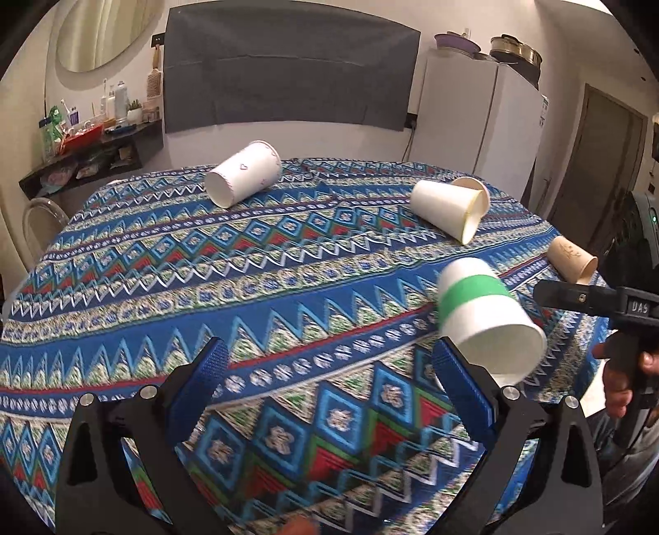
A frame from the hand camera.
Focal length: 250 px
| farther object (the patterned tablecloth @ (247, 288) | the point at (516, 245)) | the point at (516, 245) |
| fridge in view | YES |
